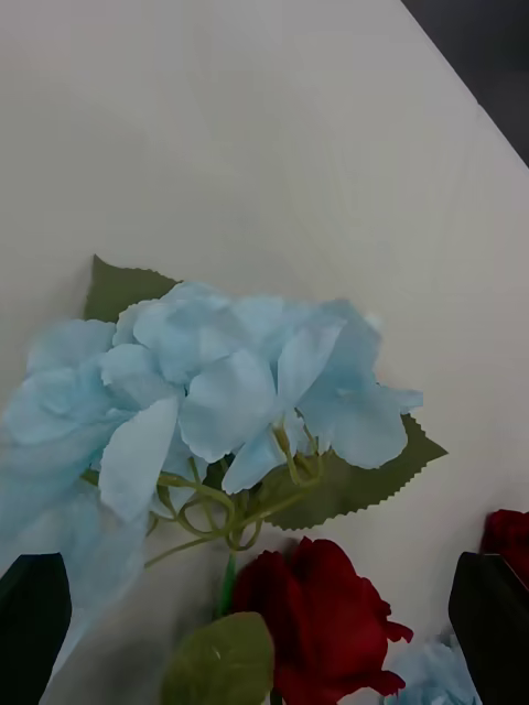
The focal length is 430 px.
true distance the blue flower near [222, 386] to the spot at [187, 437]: 0.7 inches
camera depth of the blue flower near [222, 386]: 4.7 inches
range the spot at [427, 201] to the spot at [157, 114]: 7.3 inches
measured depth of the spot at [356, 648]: 7.1 inches
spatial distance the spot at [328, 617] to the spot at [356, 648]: 0.7 inches
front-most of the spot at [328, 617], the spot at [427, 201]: the spot at [328, 617]
